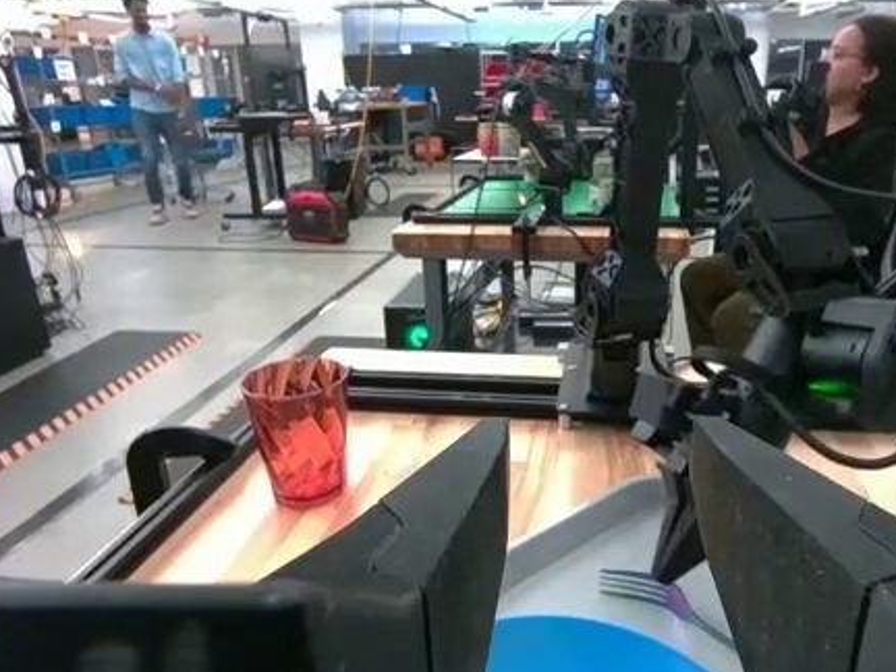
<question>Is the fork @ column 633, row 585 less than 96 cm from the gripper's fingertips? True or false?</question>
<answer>true</answer>
